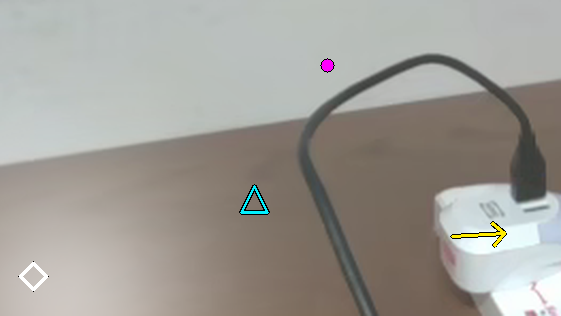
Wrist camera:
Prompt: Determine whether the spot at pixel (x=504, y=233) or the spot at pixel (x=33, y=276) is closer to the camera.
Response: spot at pixel (x=504, y=233)

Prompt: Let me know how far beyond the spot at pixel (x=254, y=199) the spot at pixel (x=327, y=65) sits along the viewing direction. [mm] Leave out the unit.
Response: 107

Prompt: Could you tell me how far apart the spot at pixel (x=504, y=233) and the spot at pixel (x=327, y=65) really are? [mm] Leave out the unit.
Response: 299

